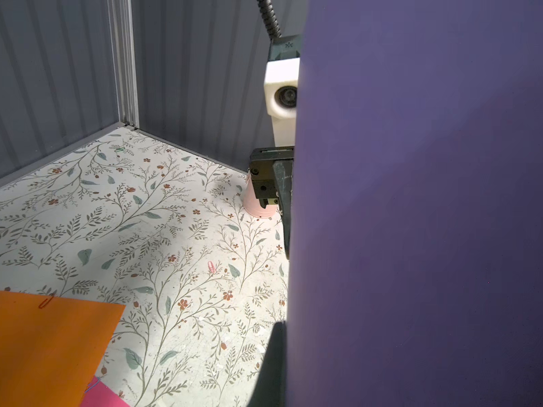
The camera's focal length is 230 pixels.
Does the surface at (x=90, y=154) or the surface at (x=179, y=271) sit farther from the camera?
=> The surface at (x=90, y=154) is deeper.
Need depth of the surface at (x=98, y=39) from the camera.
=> Roughly 58.7 centimetres from the viewpoint.
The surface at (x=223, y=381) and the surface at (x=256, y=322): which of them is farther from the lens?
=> I'd go with the surface at (x=256, y=322).
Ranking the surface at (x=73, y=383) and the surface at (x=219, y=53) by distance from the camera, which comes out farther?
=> Farther: the surface at (x=219, y=53)
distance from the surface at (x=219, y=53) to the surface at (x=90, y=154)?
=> Just about 39.9 centimetres.
